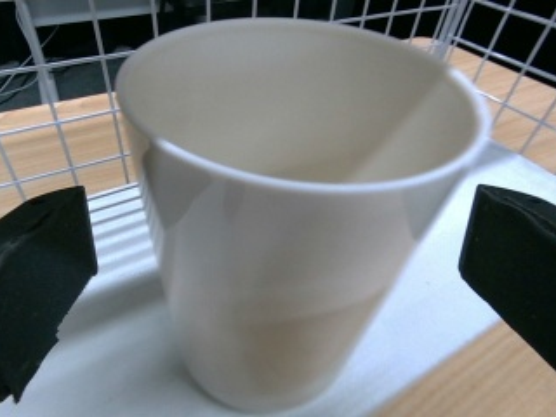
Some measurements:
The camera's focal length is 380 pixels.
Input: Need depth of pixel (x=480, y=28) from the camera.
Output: Roughly 735 mm from the viewpoint.
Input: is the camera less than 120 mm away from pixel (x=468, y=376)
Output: No
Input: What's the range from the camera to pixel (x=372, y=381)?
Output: Pixel (x=372, y=381) sits about 142 mm away.
